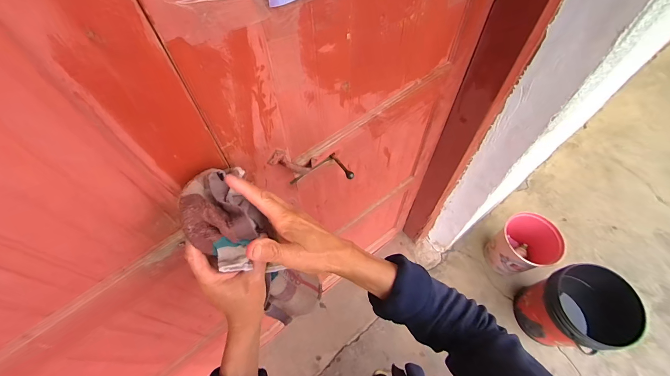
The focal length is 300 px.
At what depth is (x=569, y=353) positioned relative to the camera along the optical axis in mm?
1346

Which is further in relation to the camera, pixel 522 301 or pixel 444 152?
pixel 522 301

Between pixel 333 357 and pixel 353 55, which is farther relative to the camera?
pixel 333 357

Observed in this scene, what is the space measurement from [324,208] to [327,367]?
0.869 m

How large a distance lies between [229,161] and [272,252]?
19.6 cm

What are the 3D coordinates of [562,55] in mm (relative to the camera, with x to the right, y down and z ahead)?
(491, -286, 642)

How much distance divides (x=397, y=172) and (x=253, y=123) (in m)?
0.661

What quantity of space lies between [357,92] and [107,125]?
394mm

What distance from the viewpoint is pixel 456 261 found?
61.35 inches

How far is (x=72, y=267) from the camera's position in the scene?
40.5cm

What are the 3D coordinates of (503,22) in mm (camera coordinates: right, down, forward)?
(358, -351, 633)

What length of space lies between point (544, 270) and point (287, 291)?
149.7cm

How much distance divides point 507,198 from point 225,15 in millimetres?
1860

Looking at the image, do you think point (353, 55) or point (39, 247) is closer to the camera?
point (39, 247)

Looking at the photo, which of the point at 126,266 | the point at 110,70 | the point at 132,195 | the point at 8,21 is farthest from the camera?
the point at 126,266

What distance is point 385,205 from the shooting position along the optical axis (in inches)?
46.73

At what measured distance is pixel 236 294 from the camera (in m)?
0.379

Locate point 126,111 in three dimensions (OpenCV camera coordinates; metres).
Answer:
(-0.215, -0.079, 0.308)

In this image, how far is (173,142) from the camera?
0.370 metres

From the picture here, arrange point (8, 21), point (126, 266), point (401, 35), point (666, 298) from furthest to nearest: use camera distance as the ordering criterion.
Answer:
point (666, 298), point (401, 35), point (126, 266), point (8, 21)

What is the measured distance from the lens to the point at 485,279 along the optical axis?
1.508 m

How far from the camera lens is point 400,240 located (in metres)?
1.614

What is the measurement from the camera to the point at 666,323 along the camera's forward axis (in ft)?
4.677
